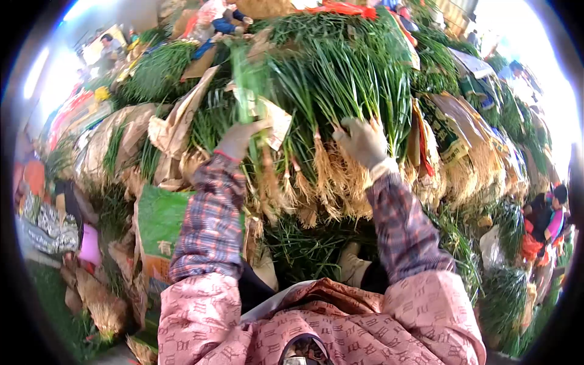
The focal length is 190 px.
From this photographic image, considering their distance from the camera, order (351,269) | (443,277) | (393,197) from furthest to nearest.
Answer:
(351,269), (393,197), (443,277)

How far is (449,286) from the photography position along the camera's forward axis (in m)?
0.180

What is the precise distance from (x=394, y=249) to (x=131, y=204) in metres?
1.184

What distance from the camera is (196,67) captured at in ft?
3.096

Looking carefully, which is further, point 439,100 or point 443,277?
point 439,100

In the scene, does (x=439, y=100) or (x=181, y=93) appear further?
(x=181, y=93)

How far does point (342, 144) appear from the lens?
36.1cm

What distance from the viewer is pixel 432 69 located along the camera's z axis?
857 millimetres

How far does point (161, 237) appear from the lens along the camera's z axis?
2.050 feet

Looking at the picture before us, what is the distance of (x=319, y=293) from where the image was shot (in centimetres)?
37.3

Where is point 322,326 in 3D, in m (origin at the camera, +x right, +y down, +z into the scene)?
(0.037, 0.222, 0.226)

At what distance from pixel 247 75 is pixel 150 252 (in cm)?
81.7

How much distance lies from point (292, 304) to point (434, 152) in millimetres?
728

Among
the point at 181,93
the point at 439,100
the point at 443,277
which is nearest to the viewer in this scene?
the point at 443,277

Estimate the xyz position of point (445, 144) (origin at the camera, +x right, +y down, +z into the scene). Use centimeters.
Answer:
(73.4, -19.4, 70.7)

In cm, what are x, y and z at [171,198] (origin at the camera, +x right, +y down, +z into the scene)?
(-47.2, 5.5, 57.5)

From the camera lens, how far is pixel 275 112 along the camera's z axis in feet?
1.779

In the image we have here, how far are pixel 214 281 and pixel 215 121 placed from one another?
0.626m

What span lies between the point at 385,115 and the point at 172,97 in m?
1.283

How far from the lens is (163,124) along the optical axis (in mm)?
574

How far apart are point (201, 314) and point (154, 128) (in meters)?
0.650

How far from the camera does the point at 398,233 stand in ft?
0.979
